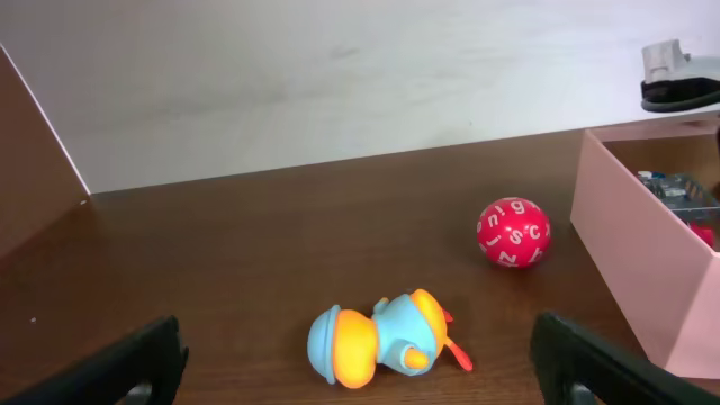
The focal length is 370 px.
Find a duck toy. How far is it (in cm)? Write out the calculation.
Pixel: (398, 339)
Edge pixels: (307, 351), (447, 329)
Span in the image = √((447 - 307)² + (351 - 329)²) = 142 px
Physical span ≈ 10.2 cm
Distance from the camera = focal length × physical span / span in the image = 370 × 10.2 / 142 = 26.6 cm
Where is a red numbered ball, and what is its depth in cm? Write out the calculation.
Pixel: (513, 224)
Edge pixels: (477, 232), (549, 232)
Span in the image = 549 - 477 = 72 px
Physical span ≈ 6.1 cm
Distance from the camera = focal length × physical span / span in the image = 370 × 6.1 / 72 = 31.3 cm
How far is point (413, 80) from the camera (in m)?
0.574
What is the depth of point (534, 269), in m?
0.338
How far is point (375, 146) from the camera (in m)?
0.629
